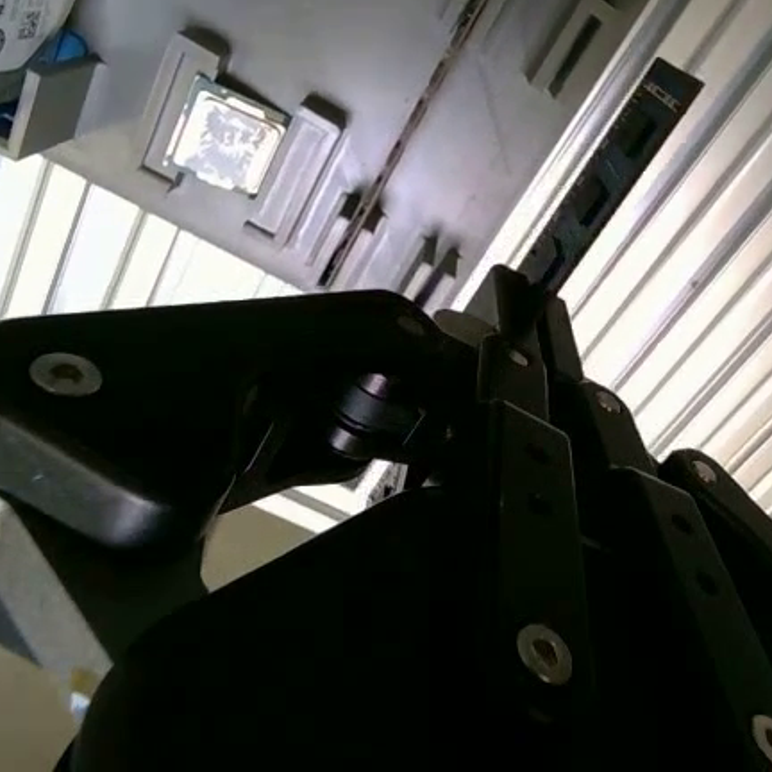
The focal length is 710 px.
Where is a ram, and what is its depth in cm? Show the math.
Location: (615, 156)
Edge pixels: (534, 282), (680, 70)
Span in pixels = √((680 - 534)² + (282 - 70)²) = 257 px
Physical span ≈ 5.1 cm
Distance from the camera = focal length · physical span / span in pixels = 710 · 5.1 / 257 = 14.1 cm
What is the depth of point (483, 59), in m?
0.256
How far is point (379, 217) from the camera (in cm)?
28.3
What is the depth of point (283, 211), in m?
0.276
